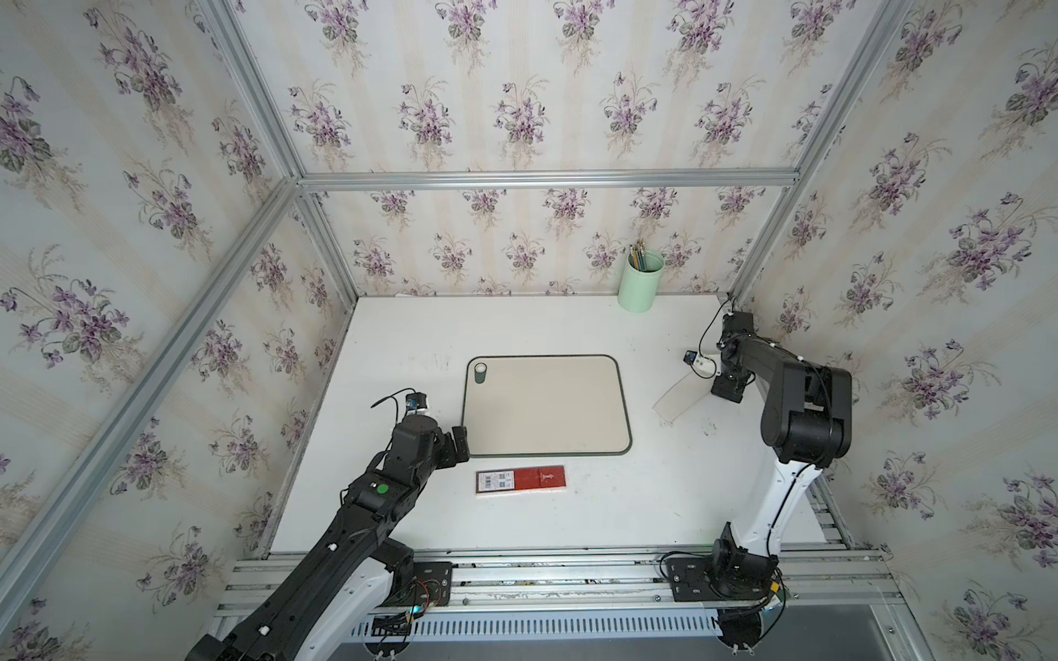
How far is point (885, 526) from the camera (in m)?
0.78
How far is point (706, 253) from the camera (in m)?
1.17
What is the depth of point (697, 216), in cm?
108.6
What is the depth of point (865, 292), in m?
0.83
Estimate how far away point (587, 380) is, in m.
1.03
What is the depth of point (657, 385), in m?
1.02
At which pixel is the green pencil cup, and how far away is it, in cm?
(637, 291), 114.4 cm
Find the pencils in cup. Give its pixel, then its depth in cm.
(636, 257), 111.0 cm
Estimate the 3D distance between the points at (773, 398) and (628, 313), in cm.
63.7
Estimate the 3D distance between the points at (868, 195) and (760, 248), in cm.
31.1
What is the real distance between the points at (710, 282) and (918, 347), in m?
0.57
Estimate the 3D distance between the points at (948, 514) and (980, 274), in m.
0.41
